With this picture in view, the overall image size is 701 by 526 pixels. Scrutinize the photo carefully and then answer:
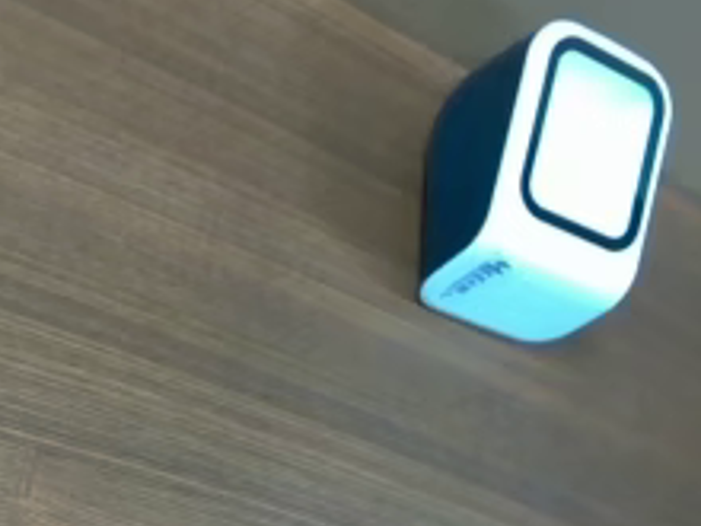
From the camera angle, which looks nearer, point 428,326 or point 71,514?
point 71,514

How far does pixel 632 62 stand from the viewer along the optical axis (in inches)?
20.26

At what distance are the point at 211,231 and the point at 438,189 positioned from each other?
125 millimetres

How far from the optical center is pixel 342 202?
50.2cm

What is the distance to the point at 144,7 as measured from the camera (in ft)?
1.550

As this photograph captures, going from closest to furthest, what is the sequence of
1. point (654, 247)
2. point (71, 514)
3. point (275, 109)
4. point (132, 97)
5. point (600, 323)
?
1. point (71, 514)
2. point (132, 97)
3. point (275, 109)
4. point (600, 323)
5. point (654, 247)

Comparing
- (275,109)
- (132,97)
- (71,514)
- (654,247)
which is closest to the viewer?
(71,514)

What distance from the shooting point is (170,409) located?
403 millimetres

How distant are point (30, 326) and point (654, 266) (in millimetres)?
381

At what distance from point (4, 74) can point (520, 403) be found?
0.287m

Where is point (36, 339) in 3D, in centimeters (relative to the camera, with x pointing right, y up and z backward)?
(-11.8, -2.8, -37.8)

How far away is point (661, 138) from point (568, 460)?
157 millimetres

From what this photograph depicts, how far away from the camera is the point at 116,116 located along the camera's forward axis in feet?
1.445

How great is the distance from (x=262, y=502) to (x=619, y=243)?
0.671 feet

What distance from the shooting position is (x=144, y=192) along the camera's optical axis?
17.08 inches

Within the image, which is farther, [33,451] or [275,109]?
[275,109]

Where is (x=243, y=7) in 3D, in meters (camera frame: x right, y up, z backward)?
(-0.053, 0.122, -0.510)

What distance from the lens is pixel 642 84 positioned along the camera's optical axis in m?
0.518

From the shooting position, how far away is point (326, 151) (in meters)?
0.508

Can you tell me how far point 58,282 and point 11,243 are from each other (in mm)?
24

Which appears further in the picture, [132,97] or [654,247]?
[654,247]

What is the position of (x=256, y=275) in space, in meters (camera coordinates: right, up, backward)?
(-0.042, -0.006, -0.454)

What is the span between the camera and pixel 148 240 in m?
0.426
